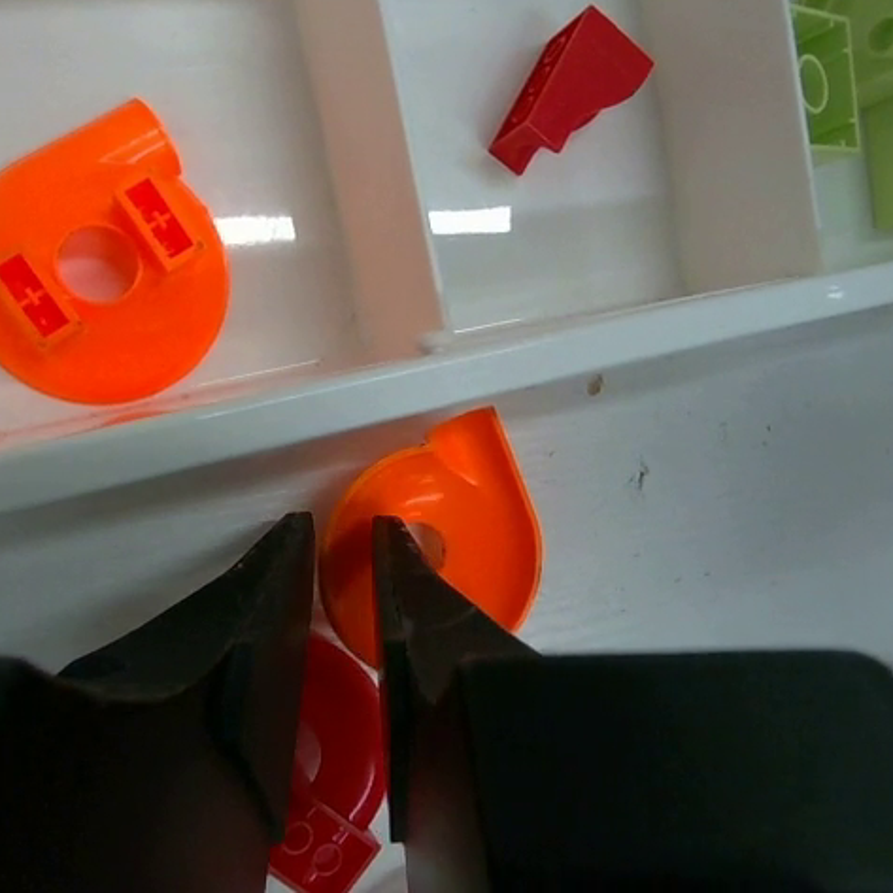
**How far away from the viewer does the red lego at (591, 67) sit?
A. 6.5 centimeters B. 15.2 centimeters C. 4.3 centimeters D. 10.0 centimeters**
B. 15.2 centimeters

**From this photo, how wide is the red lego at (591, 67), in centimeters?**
1.6 centimeters.

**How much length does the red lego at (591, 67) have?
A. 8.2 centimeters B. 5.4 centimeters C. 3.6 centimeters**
C. 3.6 centimeters

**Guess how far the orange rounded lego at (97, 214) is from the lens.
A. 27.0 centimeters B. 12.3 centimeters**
B. 12.3 centimeters

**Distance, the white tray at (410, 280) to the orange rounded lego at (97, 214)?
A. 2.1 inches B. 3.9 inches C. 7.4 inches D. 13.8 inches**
A. 2.1 inches

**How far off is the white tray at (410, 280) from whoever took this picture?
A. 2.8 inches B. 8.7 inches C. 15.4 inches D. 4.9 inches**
D. 4.9 inches

